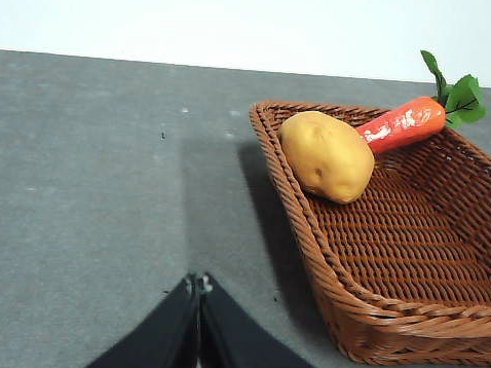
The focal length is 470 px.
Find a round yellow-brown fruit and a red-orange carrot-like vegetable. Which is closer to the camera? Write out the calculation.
Round yellow-brown fruit: at (327, 155), depth ≈ 37.5 cm
Red-orange carrot-like vegetable: at (401, 122), depth ≈ 43.5 cm
Comparison: 37.5 < 43.5
Closer: round yellow-brown fruit
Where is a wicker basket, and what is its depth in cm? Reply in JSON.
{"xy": [438, 245], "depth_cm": 37.1}
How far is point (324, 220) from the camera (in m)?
0.38
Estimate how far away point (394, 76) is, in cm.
79.0
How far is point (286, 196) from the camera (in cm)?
31.1
